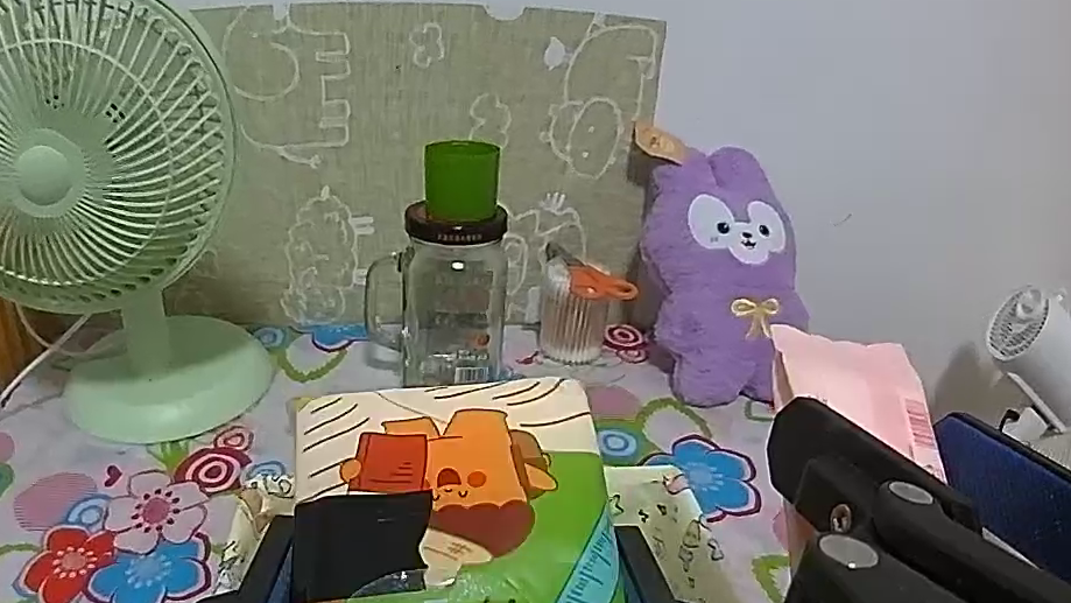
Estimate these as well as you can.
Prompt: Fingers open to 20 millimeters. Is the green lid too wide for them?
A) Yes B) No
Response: A) Yes

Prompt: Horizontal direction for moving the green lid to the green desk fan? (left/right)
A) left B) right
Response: A) left

